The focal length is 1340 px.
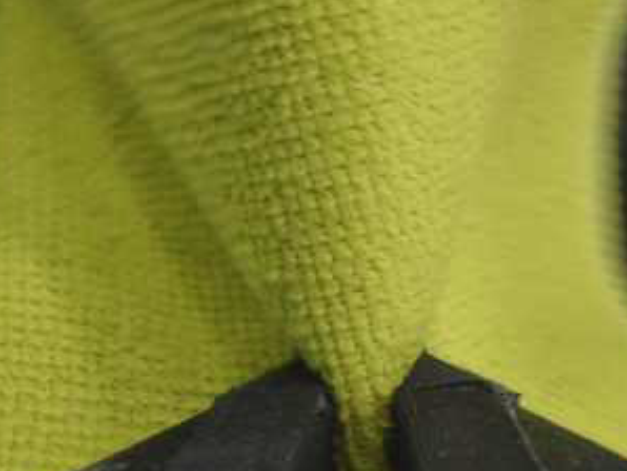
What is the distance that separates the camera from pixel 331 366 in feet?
0.474

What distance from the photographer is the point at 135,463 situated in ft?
0.349

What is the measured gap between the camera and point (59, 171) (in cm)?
17.3

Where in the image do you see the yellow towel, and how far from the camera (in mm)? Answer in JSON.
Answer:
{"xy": [356, 137], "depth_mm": 145}

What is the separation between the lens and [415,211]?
14.8 cm

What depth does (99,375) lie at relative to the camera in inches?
6.67

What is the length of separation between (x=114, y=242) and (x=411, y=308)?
0.043m

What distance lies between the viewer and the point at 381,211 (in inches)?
5.74

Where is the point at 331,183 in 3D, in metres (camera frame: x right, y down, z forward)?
(0.002, -0.006, 0.145)

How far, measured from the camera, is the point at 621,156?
213 millimetres

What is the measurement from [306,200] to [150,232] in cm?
3.0

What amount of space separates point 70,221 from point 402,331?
49mm

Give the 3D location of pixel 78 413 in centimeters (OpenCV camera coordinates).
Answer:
(-2.9, 2.2, 16.9)

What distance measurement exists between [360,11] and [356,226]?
0.023m

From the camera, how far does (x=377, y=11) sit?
0.479 feet
